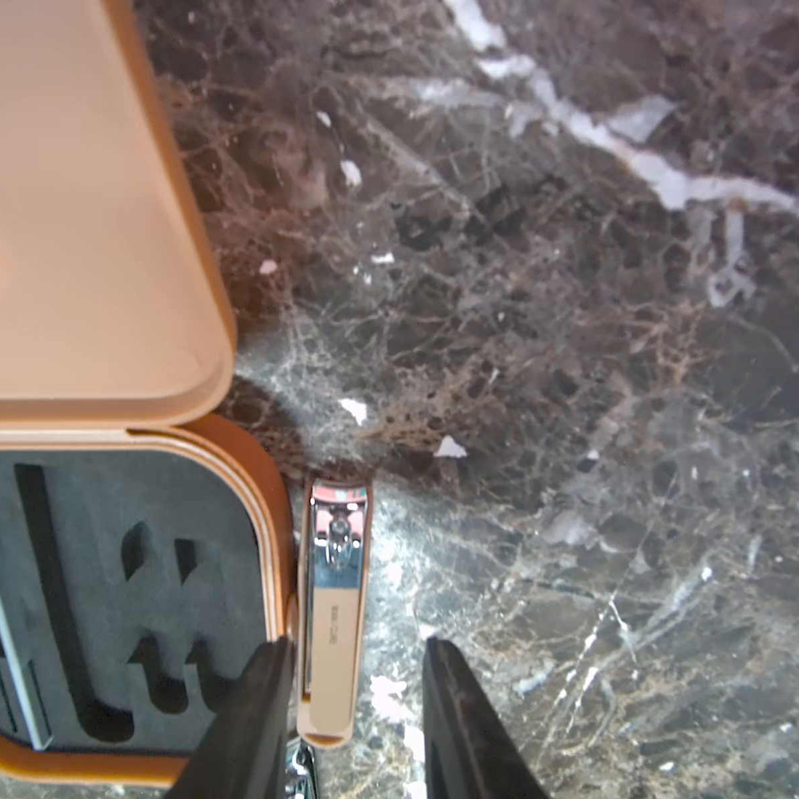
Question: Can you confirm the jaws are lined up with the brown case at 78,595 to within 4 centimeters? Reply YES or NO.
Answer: NO

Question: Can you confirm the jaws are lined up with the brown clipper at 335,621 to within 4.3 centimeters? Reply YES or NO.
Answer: YES

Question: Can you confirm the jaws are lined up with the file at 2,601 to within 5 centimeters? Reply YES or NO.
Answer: NO

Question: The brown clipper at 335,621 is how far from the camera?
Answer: ~12.5 centimeters

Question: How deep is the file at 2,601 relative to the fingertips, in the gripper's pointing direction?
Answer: ~2.7 centimeters

